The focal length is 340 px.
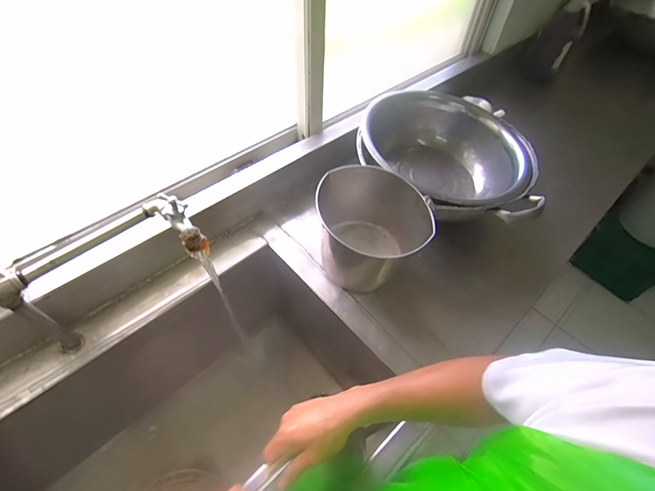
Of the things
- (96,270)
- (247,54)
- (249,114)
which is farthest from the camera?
(249,114)

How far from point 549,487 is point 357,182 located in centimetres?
56.2

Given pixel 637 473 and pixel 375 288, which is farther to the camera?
pixel 375 288

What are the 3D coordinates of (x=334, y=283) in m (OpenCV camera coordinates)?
(0.016, 0.084, 0.758)

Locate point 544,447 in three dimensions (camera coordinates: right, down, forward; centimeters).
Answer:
(14.8, 13.7, 23.4)

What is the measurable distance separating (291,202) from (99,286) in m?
0.456

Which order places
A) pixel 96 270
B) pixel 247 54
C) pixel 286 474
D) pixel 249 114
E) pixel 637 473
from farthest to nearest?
pixel 249 114, pixel 247 54, pixel 96 270, pixel 286 474, pixel 637 473

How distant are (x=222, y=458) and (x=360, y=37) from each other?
61.51 inches

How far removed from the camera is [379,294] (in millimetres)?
739

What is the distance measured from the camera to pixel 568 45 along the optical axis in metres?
1.125

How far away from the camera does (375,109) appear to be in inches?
34.51

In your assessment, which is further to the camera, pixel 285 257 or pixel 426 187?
pixel 426 187

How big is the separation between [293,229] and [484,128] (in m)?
0.576

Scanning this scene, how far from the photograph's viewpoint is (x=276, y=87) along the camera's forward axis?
0.914 m

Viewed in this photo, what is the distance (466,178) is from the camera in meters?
0.959

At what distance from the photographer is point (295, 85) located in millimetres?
896

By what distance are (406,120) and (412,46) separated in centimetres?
57.5

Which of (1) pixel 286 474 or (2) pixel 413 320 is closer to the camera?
(1) pixel 286 474

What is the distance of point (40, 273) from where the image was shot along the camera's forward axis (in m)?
0.524

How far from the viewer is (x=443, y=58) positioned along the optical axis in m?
1.233

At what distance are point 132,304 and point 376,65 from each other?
1317 millimetres

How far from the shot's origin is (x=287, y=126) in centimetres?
96.0

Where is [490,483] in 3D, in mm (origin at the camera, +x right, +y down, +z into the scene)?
(119, 173, 251)
